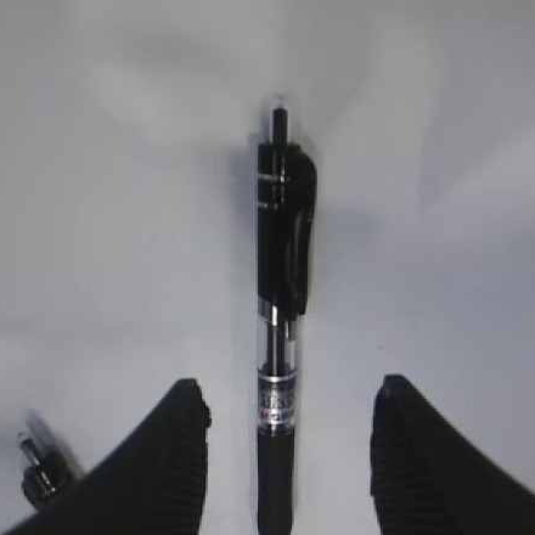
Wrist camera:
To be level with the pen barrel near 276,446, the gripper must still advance 42 mm.
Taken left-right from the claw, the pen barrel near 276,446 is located 2 mm left.
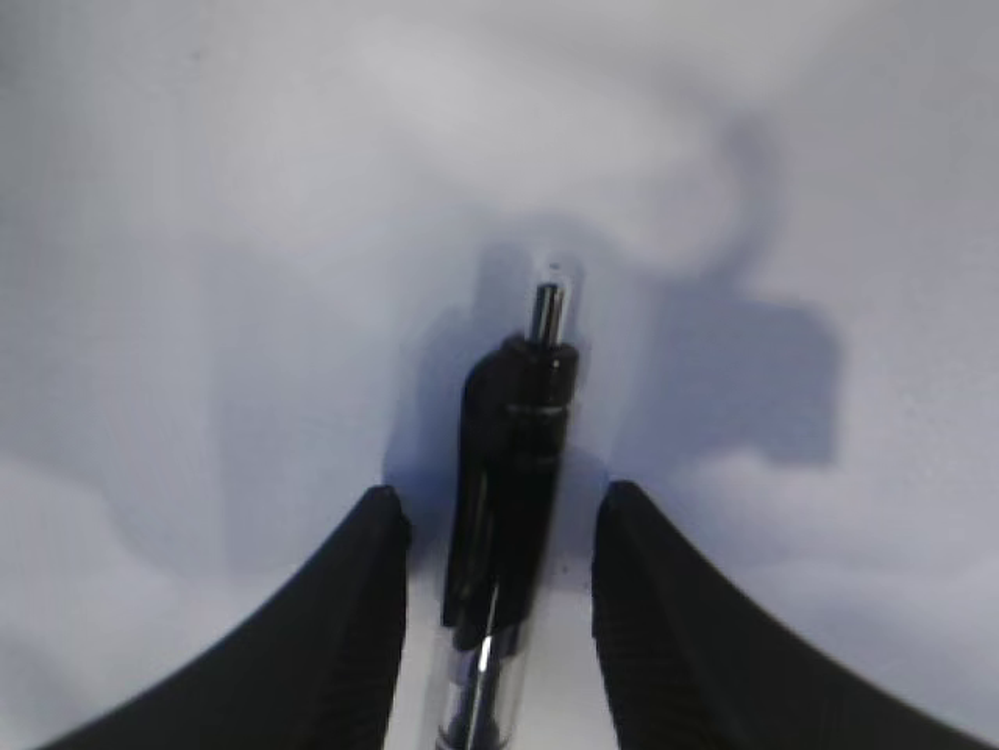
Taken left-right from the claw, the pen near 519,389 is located 3 mm right.
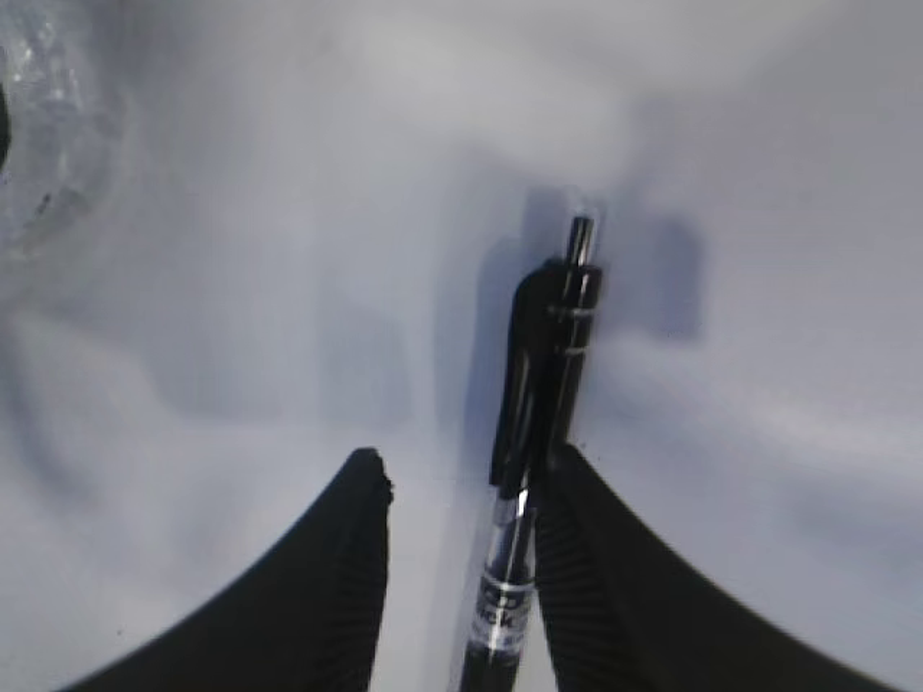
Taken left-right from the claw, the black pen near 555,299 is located 19 mm right.
